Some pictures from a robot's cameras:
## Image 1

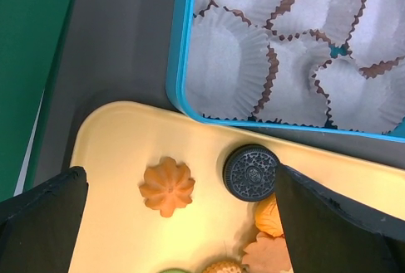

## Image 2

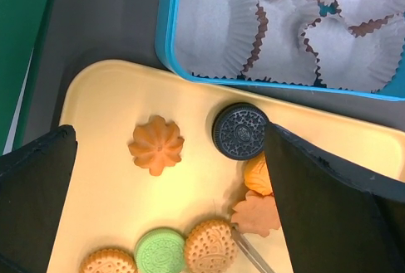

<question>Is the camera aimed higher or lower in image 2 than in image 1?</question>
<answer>lower</answer>
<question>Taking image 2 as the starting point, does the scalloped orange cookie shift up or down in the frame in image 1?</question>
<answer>down</answer>
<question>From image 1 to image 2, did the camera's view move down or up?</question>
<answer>down</answer>
